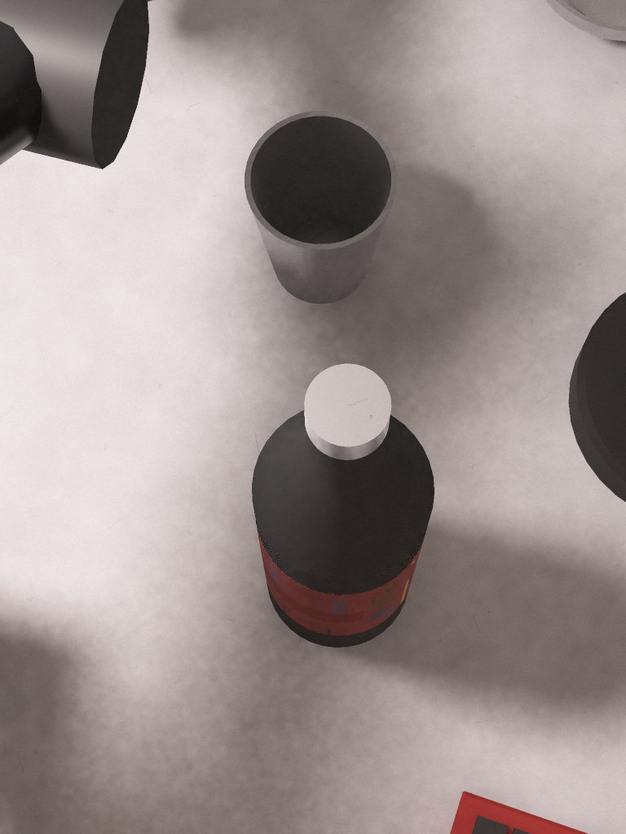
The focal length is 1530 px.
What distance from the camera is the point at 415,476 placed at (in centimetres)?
61.3

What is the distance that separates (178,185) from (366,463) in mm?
376

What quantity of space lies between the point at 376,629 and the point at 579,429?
15.5cm

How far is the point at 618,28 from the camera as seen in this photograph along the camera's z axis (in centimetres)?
86.1

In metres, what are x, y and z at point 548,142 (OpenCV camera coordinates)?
(0.137, -0.159, 0.886)

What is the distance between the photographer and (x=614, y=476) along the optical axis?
0.801 m

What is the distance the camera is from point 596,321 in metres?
0.820

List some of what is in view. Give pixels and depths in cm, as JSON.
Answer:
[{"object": "bottle", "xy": [341, 510], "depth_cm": 58.7}]

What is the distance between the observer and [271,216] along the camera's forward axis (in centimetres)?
83.0

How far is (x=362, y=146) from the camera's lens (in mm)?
789

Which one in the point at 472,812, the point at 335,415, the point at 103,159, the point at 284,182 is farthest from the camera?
the point at 284,182

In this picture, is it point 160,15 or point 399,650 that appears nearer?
point 399,650

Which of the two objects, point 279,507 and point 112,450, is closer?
point 279,507

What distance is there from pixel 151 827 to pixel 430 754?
0.483 feet

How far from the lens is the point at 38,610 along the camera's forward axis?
2.647 ft

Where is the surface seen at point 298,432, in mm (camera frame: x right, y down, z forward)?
(-6, 6, 604)

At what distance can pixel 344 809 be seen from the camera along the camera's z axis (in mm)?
776

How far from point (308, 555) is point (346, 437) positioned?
10.8 cm
